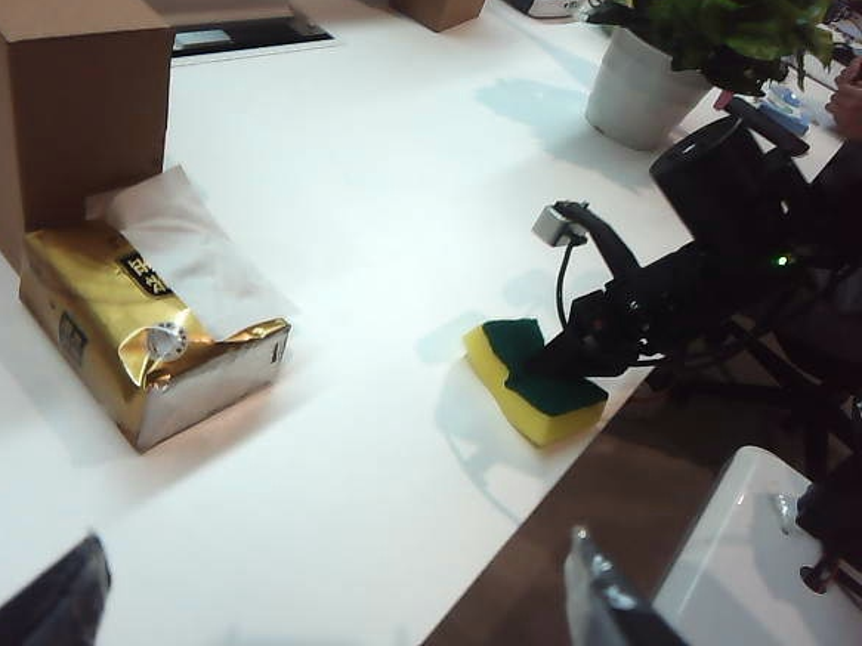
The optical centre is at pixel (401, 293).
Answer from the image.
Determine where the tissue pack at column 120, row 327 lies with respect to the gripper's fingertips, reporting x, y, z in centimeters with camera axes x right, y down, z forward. -14.4, -1.9, 27.3
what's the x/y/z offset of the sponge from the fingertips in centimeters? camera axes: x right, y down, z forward 11.1, 4.3, 37.5
